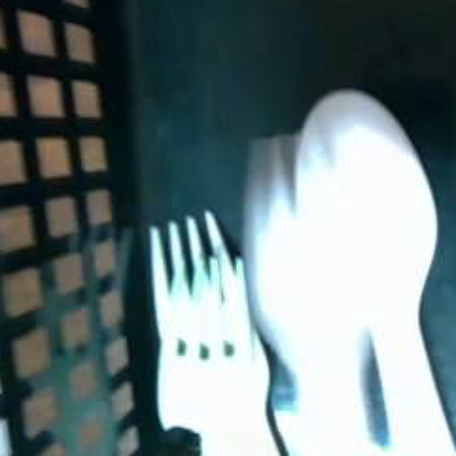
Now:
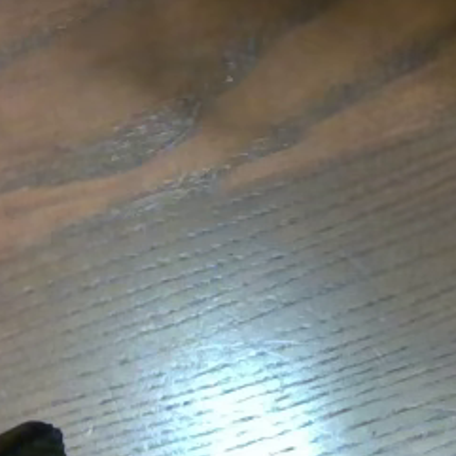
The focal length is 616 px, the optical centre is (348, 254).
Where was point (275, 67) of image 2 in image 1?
out of view
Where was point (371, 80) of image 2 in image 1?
out of view
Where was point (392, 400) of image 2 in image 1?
out of view
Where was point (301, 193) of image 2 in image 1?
out of view
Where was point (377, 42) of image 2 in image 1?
out of view
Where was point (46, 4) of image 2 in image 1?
out of view
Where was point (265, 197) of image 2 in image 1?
out of view
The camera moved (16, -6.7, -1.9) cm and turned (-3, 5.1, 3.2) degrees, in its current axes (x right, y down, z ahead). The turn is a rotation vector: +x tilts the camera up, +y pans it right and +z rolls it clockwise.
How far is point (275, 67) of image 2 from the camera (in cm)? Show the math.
Match in image 1: out of view, so can't triangulate
Depth ≈ 16.1 cm
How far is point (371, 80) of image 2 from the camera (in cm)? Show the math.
Match in image 1: out of view, so can't triangulate
Depth ≈ 16.2 cm
